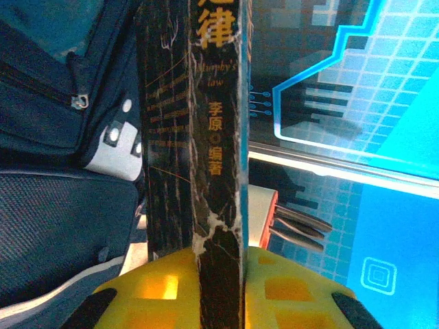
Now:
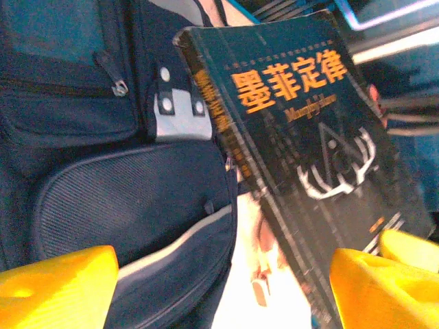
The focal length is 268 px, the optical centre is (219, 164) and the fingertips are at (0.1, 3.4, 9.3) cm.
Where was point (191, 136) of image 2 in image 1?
[118, 173]
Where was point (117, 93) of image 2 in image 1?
[74, 104]
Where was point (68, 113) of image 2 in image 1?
[14, 106]
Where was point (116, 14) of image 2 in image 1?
[116, 25]
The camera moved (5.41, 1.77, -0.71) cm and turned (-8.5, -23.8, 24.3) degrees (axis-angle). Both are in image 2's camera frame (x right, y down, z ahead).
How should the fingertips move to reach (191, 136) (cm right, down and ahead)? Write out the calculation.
Match in image 1: (118, 173)
Lens distortion: small
Corrected for the turn = (118, 173) rotated by (8.5, 23.8, -24.3) degrees = (234, 150)
Disparity in x = 234 − 191 = 43 px
Pixels from centre = 234 − 219 = 15 px
Depth = (focal length × move right − pixels from centre × move ahead) / disparity = (268 × 5.41 − 15 × (-0.71)) / 43 = (1449.88 − (-10.65)) / 43 = 1460.53 / 43 = 34.0 cm
Right of the camera = (x − centre x) × depth / focal length = (191 − 219) × 34.0 / 268 = -3.6 cm
Down from the camera = (y − centre y) × depth / focal length = (136 − 164) × 34.0 / 268 = -3.6 cm
Offset = (right, down, depth) − fingertips = (-3.6, -3.6, 34.0) − (0.1, 3.4, 9.3) = (-3.7, -7.0, 24.7) cm
Between the fingers? no
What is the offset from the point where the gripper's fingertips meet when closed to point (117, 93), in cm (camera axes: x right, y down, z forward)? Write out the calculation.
Match in image 1: (74, 104)
Lens distortion: small
Corrected for the turn = (74, 104) rotated by (8.5, 23.8, -24.3) degrees = (175, 110)
Disparity in x = 175 − 117 = 58 px
Pixels from centre = 175 − 219 = -44 px
Depth = (focal length × move right − pixels from centre × move ahead) / disparity = (268 × 5.41 − (-44) × (-0.71)) / 58 = (1449.88 − 31.24) / 58 = 1418.64 / 58 = 24.5 cm
Right of the camera = (x − centre x) × depth / focal length = (117 − 219) × 24.5 / 268 = -9.3 cm
Down from the camera = (y − centre y) × depth / focal length = (93 − 164) × 24.5 / 268 = -6.5 cm
Offset = (right, down, depth) − fingertips = (-9.3, -6.5, 24.5) − (0.1, 3.4, 9.3) = (-9.4, -9.9, 15.2) cm
Between the fingers? no
